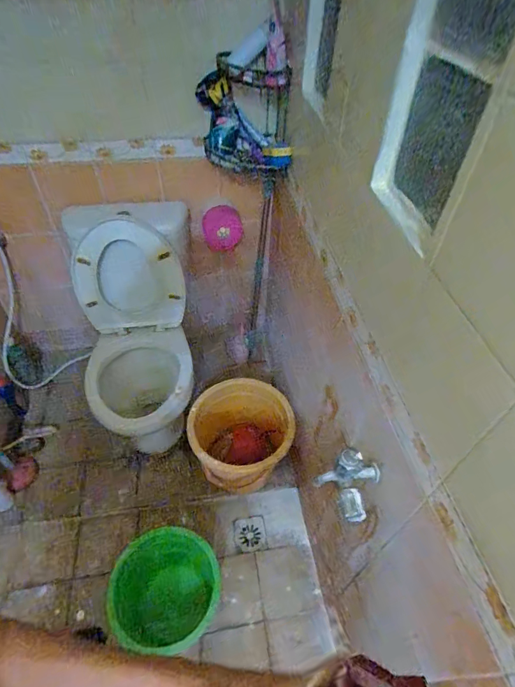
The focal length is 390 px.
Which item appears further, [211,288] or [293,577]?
[211,288]

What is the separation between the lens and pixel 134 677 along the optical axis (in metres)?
0.306

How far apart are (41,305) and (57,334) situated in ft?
0.470

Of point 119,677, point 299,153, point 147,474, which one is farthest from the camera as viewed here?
point 147,474

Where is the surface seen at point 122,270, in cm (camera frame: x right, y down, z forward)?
(-44.7, -24.1, 130.0)

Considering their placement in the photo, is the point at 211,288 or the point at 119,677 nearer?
the point at 119,677

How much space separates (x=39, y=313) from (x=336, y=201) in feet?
3.686

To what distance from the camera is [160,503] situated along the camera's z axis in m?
1.399

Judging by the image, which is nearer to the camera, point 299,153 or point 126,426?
point 299,153

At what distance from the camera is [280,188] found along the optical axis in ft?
4.259

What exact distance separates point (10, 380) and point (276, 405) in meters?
1.016

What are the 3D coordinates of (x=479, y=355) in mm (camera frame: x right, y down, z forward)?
(651, 35, 1155)

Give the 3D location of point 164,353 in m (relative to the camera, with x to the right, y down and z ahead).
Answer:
(-0.352, 0.037, 1.496)

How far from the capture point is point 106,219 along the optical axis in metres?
1.144

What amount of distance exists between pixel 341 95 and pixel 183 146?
0.496 m

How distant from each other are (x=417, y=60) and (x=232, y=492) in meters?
1.301

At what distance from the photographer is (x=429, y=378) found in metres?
1.255

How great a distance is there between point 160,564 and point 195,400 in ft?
1.678

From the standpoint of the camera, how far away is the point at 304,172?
1190 millimetres

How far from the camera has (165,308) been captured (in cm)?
140.8

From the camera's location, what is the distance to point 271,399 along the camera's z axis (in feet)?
4.611

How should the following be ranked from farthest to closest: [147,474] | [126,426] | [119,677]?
[147,474]
[126,426]
[119,677]

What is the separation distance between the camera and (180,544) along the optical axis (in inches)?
44.19
